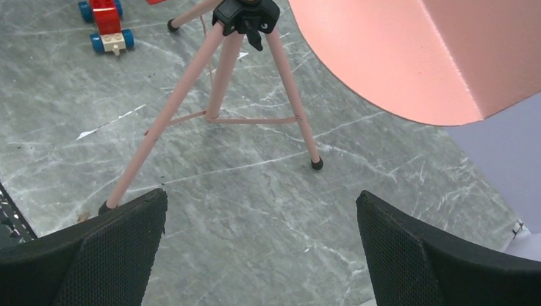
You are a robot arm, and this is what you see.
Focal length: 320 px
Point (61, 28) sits 508mm from the camera.
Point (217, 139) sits 521mm from the camera.
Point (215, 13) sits 276mm from the camera.
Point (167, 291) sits 422mm from the camera.
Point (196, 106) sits 531mm from the camera.
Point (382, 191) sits 581mm from the camera.
